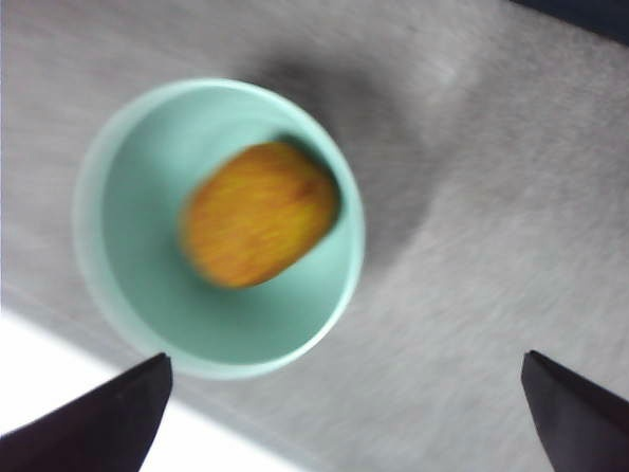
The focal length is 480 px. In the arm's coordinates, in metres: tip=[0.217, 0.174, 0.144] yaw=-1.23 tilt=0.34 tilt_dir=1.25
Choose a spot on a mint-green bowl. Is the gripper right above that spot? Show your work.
Mint-green bowl: pixel (165, 140)
Going straight down, the gripper lands at: (411, 275)
Error right in the picture ~ -0.106 m
Error up in the picture ~ 0.063 m
Picture right, in the arm's axes = (cos(yaw), sin(yaw)) = (cos(-1.23), sin(-1.23)) = (0.334, -0.942)
Picture up, in the arm's axes = (-sin(yaw), cos(yaw)) = (0.942, 0.334)
Move = error right * picture right + error up * picture up = -0.106 * (0.334, -0.942) + 0.063 * (0.942, 0.334) = (0.024, 0.121) m
Target = tip + move = (0.217, 0.174) + (0.024, 0.121) = (0.241, 0.295) m
Distance to move = sqrt(0.024**2 + 0.121**2) = 0.123 m
Lined up (within 0.02 m)? 0.123 >= 0.02, so no
